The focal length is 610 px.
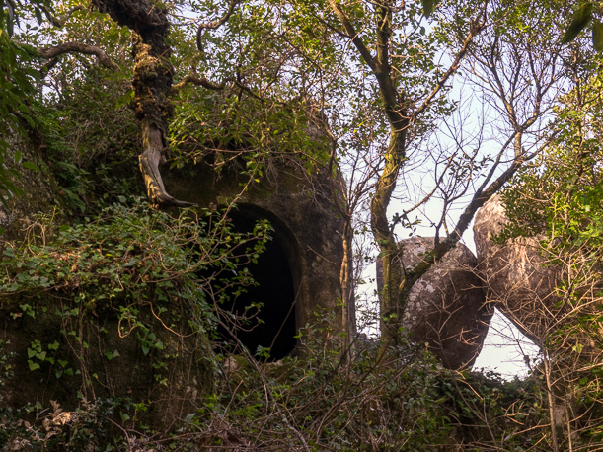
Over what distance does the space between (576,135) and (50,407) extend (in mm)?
6212

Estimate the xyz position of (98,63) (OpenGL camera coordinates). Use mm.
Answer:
(-3270, 2611, -9897)

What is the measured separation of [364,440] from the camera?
13.1ft

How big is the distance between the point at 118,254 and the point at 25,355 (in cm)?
110

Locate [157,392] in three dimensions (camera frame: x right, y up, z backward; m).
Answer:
(-1.23, -1.42, -5.26)

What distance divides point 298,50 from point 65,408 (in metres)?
5.16

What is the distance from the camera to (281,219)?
9.21 meters

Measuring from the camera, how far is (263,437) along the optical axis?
3412mm

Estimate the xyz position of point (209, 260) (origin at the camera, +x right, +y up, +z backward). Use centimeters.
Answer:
(-89, -33, -598)

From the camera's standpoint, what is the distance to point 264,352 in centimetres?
596

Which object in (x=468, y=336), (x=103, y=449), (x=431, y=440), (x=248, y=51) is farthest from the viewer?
(x=468, y=336)

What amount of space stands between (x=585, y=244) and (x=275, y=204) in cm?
448

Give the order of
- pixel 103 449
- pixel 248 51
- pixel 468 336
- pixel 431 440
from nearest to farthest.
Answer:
1. pixel 103 449
2. pixel 431 440
3. pixel 248 51
4. pixel 468 336

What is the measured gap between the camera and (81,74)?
9.31 metres

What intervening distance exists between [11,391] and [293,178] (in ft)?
18.3

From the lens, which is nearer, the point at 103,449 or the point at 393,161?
the point at 103,449

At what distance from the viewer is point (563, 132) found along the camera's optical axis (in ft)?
24.3

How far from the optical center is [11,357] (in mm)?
4714

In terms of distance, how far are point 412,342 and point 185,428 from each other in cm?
529

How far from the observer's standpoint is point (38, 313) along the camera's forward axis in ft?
16.3

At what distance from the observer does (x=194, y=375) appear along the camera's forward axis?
18.3 feet

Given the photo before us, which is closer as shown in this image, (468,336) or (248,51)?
(248,51)
